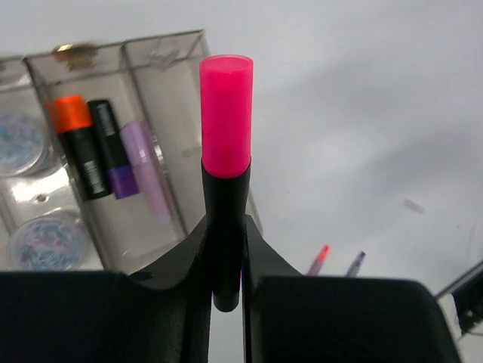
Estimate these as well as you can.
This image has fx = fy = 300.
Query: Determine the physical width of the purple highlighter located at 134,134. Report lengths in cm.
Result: approx. 2.7 centimetres
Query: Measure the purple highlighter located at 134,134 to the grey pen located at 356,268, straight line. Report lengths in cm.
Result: approx. 37.0 centimetres
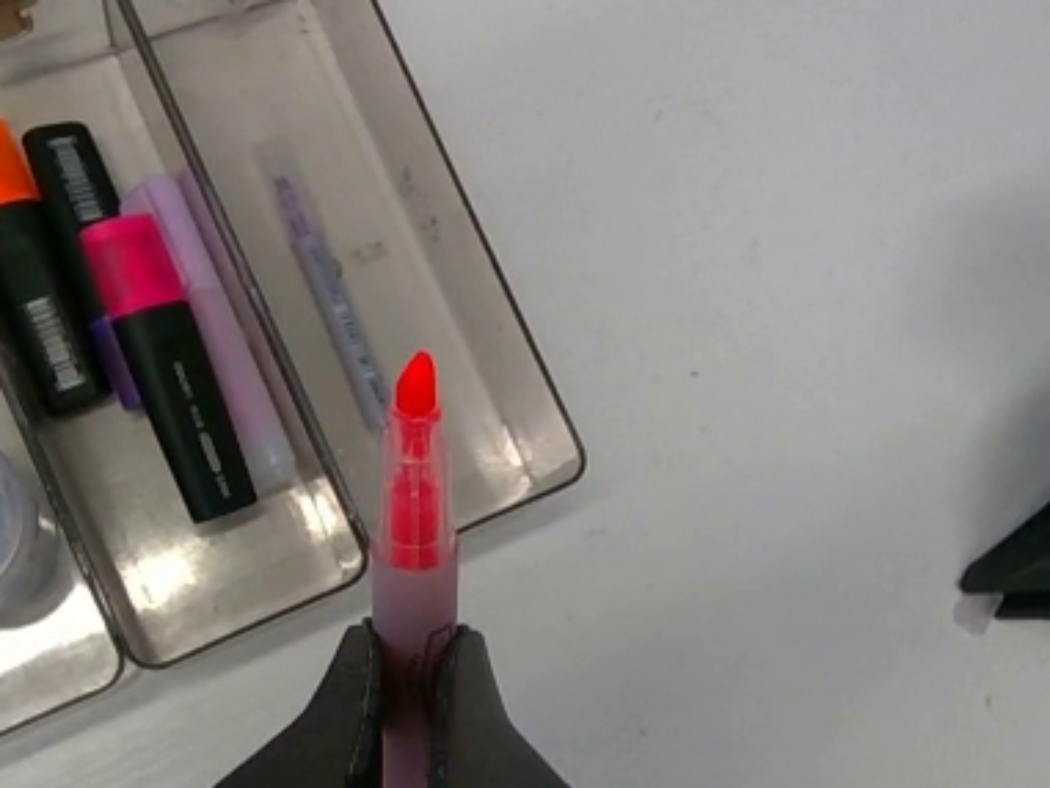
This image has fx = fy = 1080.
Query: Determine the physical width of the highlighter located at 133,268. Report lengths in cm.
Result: approx. 2.5 centimetres
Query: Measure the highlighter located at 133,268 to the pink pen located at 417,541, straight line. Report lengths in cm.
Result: approx. 26.7 centimetres
